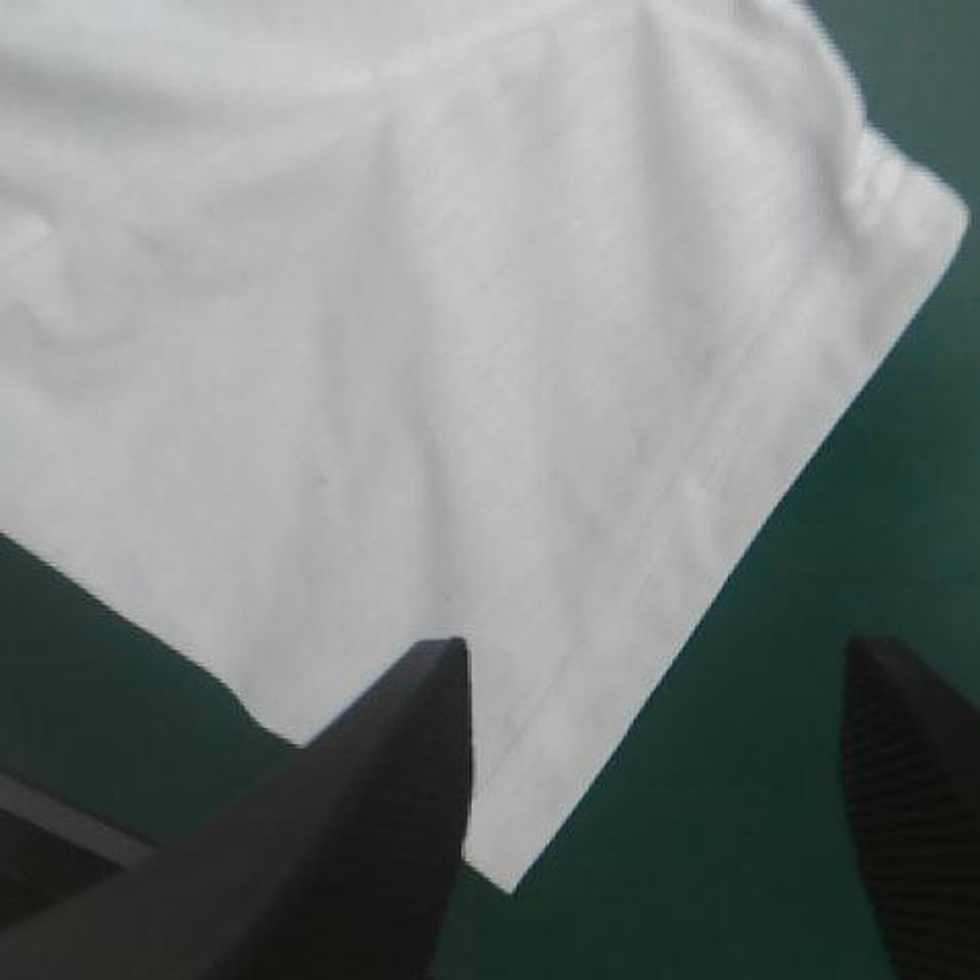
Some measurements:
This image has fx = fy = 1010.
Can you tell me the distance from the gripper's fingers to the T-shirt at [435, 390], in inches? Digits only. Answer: 4.4
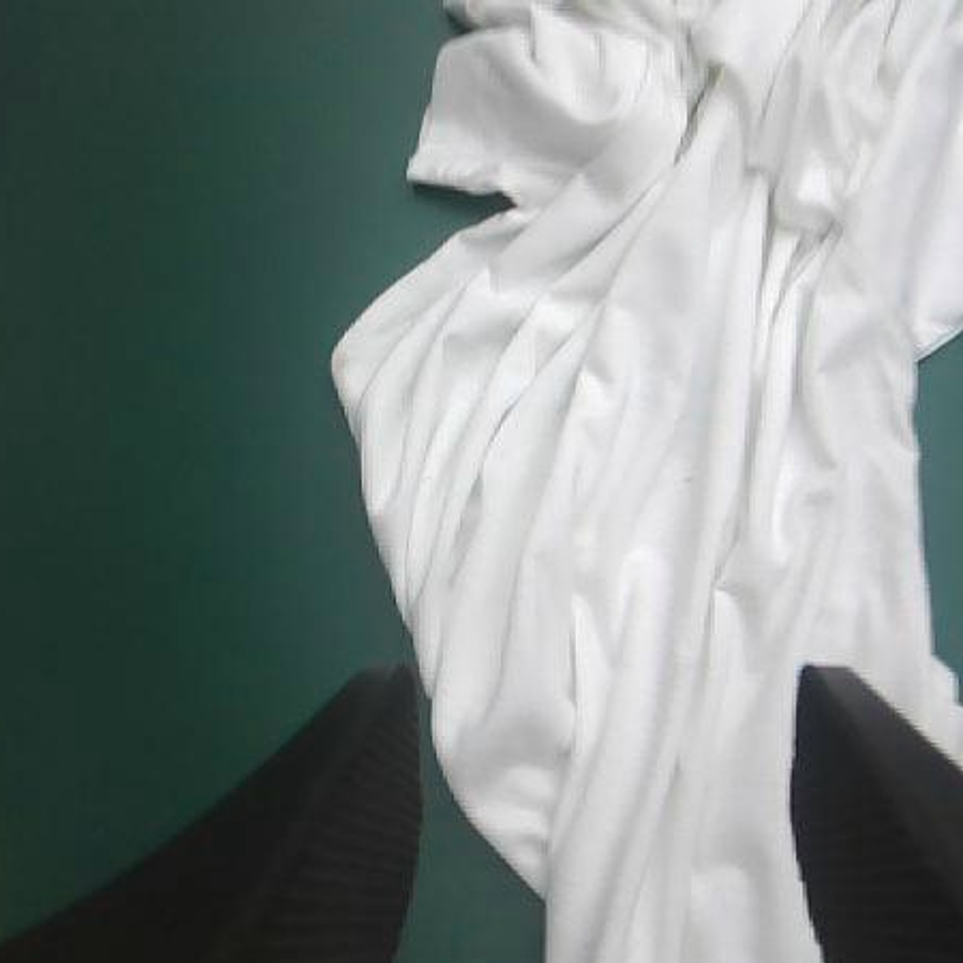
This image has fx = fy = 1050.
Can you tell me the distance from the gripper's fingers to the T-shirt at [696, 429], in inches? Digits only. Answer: 11.1
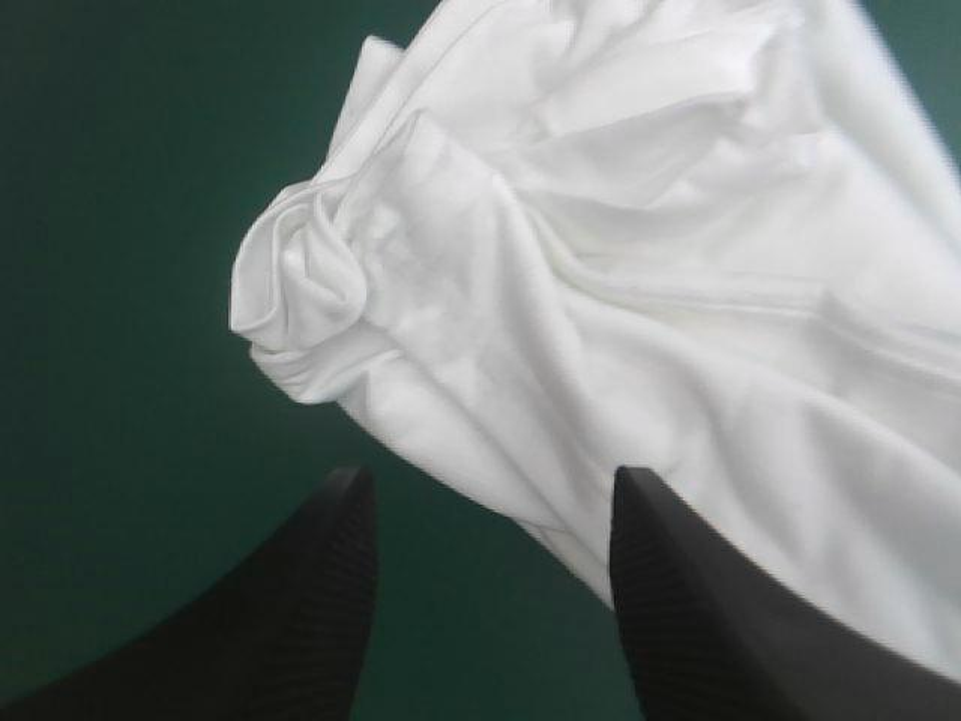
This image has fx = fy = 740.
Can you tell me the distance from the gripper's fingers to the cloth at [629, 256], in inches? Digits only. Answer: 4.4
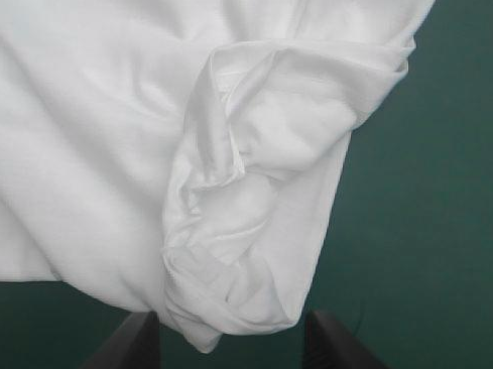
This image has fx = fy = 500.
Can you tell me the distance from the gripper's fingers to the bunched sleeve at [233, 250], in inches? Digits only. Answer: 5.0
